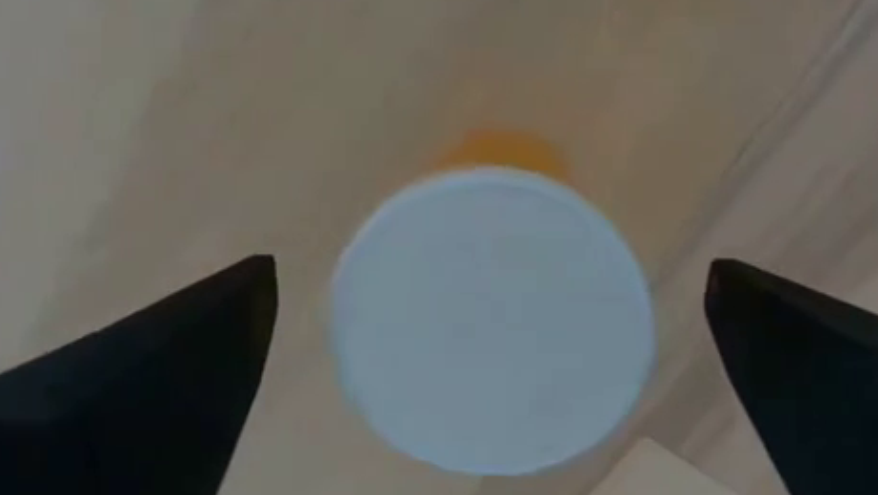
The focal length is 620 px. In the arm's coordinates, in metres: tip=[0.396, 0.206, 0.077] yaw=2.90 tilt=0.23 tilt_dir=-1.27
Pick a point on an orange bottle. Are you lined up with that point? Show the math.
Orange bottle: at (491, 310)
Spot straight below the gripper: (506, 292)
Offset right in the picture ≈ -0.001 m
Offset up in the picture ≈ 0.008 m (measured in the arm's xy plane; from this camera angle, the point appears below the landing spot)
Picture right, in the arm's axes = (cos(yaw), sin(yaw)) = (cos(2.90), sin(2.90)) = (-0.971, 0.239)
Picture up, in the arm's axes = (-sin(yaw), cos(yaw)) = (-0.239, -0.971)
Move = offset right · picture right + offset up · picture up = -0.001 · (-0.971, 0.239) + 0.008 · (-0.239, -0.971) = (-0.001, -0.008) m
Goal = tip + move = (0.396, 0.206) + (-0.001, -0.008) = (0.395, 0.198) m
Distance to move = √((-0.001)² + (-0.008)²) = 0.008 m
Lined up (within 0.02 m)? 0.008 < 0.02, so yes
